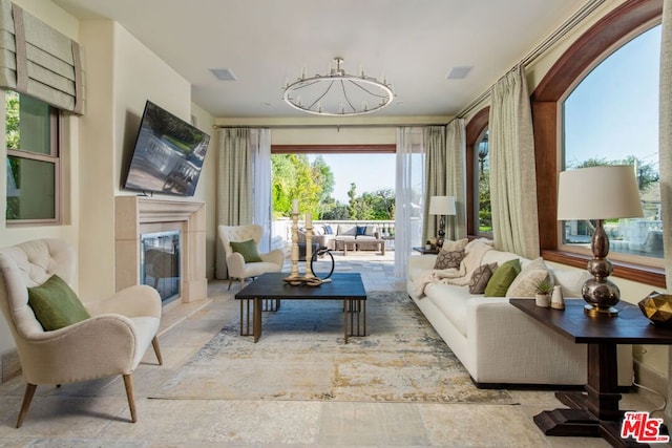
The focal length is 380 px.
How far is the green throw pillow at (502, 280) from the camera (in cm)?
287.9
